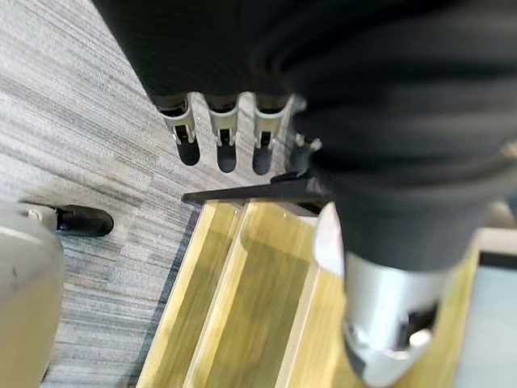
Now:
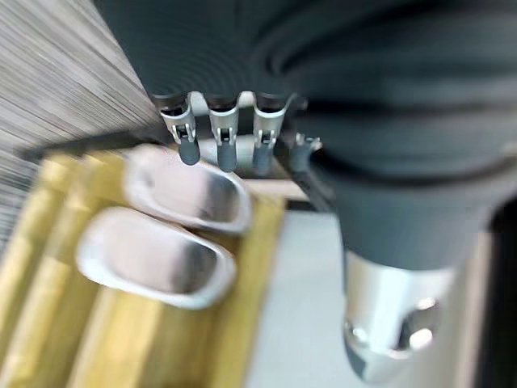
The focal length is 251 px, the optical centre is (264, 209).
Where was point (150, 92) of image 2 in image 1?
on the gripper
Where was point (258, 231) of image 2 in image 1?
hidden
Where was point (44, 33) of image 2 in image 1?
hidden
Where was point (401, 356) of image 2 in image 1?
on the gripper
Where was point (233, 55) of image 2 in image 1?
on the gripper
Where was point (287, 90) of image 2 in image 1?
on the gripper
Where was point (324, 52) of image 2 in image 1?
on the gripper
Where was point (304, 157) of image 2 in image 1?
on the gripper
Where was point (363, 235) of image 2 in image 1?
on the gripper
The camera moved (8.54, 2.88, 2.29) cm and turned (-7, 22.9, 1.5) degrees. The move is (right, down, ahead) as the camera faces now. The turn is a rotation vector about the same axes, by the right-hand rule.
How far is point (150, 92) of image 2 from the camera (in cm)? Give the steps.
Same point in image 1: it moves with the camera, so can't triangulate
Depth by eye ≈ 8.3 cm
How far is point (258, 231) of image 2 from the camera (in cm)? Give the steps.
Same point in image 1: hidden, so can't triangulate
Depth by eye ≈ 41.6 cm
